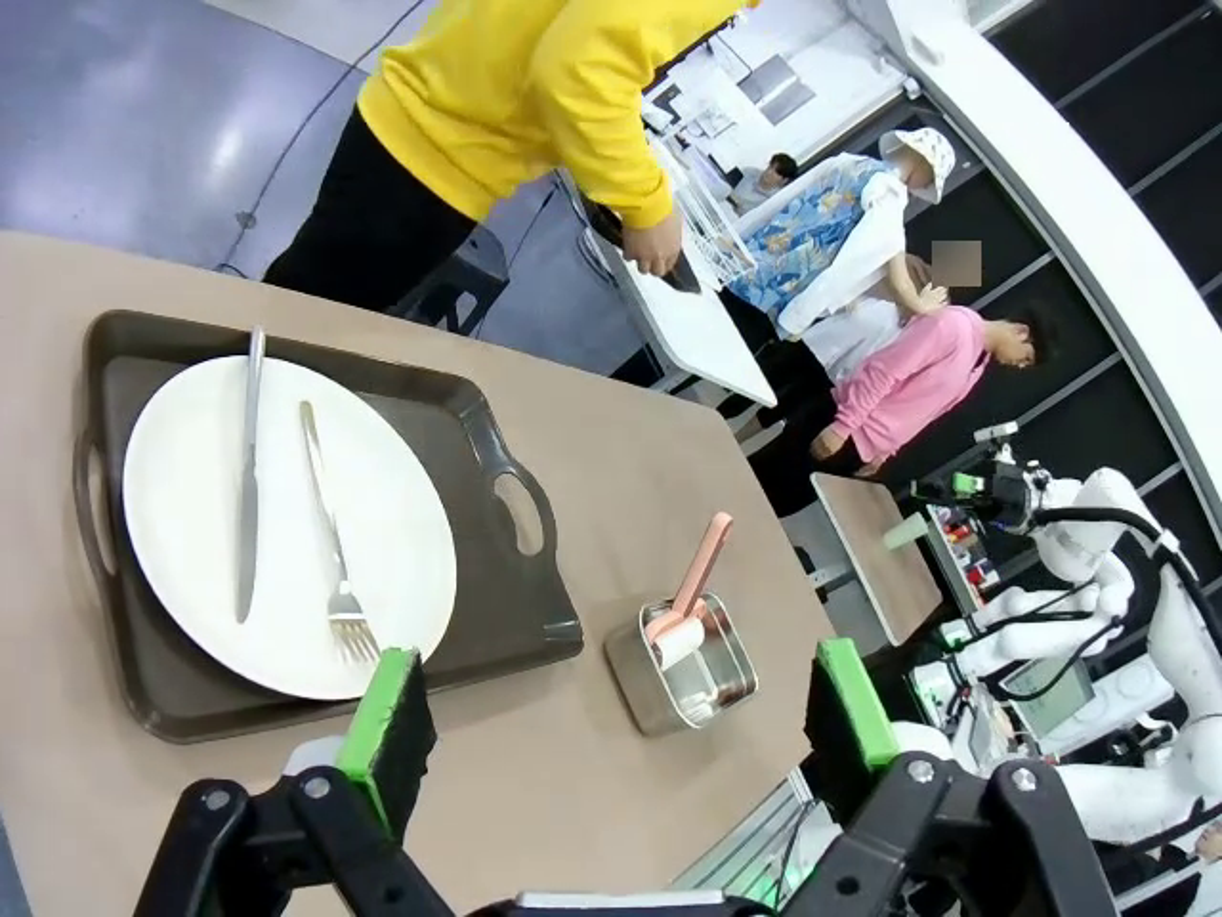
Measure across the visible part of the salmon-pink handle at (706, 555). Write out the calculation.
Actual span ≈ 11.0 cm
Opposite edges: (678, 616), (726, 515)
Span in the image = √((726 - 678)² + (616 - 515)²) = 112 px
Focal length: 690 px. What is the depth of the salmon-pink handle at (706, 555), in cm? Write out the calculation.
Distance from the camera = focal length · actual span / span in the image = 690 · 11.0 / 112 = 67.8 cm
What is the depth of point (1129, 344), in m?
3.101
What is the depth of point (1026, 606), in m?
2.246
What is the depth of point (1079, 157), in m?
3.143
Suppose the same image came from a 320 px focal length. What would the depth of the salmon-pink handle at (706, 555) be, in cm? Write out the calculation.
Distance from the camera = focal length · actual span / span in the image = 320 · 11.0 / 112 = 31.4 cm
